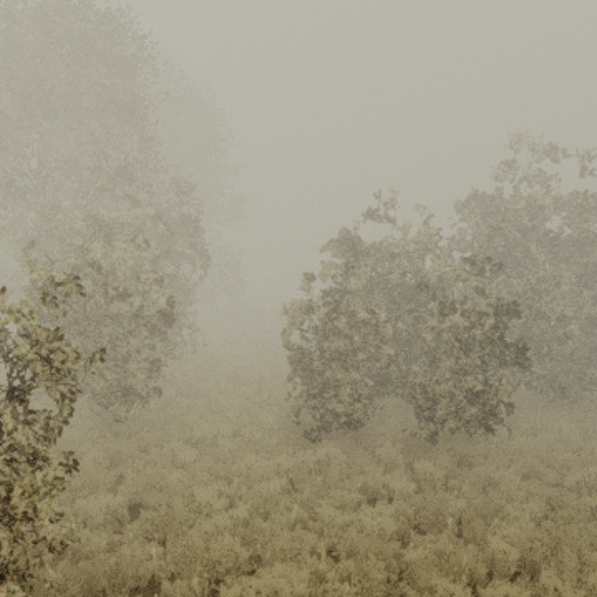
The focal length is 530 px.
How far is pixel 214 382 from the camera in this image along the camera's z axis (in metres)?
16.7

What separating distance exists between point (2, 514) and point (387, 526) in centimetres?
550

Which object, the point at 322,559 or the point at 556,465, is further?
the point at 556,465

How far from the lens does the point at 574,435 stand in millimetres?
13389

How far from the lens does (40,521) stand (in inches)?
158

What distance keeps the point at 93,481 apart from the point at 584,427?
41.1 feet

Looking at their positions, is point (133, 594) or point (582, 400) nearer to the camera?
point (133, 594)

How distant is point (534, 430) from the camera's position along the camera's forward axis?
44.5 ft

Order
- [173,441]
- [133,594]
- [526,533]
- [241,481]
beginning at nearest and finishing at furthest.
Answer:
1. [133,594]
2. [526,533]
3. [241,481]
4. [173,441]

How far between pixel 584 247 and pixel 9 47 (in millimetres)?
18209

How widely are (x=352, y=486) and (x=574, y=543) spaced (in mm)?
3339

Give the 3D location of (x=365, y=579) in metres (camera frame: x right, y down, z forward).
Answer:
(0.82, 3.46, 6.13)

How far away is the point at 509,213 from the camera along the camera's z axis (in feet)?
50.4

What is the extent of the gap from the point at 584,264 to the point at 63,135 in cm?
1722

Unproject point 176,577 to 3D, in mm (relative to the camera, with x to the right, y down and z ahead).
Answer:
(-1584, 3636, 6338)

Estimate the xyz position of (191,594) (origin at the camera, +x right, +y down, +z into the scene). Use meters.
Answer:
(-1.31, 3.62, 5.95)

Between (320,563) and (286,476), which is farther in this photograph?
(286,476)

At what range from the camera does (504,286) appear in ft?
49.5

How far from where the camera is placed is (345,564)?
6510 millimetres

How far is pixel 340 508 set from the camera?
8447 mm

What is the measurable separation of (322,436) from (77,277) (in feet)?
27.7

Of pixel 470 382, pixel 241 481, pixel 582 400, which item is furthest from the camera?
pixel 582 400

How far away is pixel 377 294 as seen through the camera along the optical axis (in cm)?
1290
